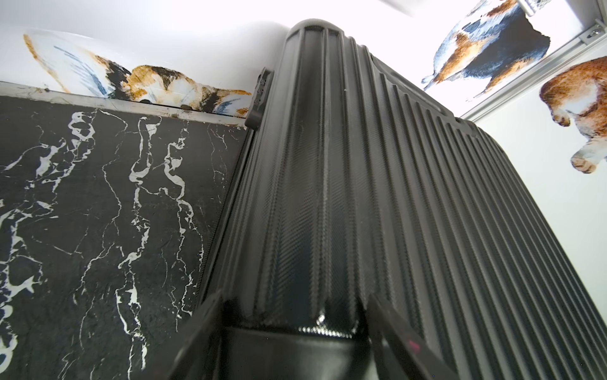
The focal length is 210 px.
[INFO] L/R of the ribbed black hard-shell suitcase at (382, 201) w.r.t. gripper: right
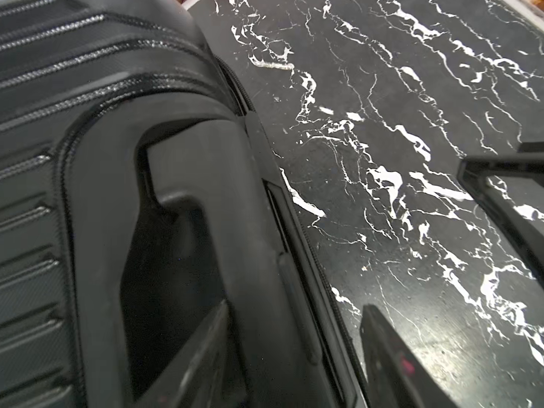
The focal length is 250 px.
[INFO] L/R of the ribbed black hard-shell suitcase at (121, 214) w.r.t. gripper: left
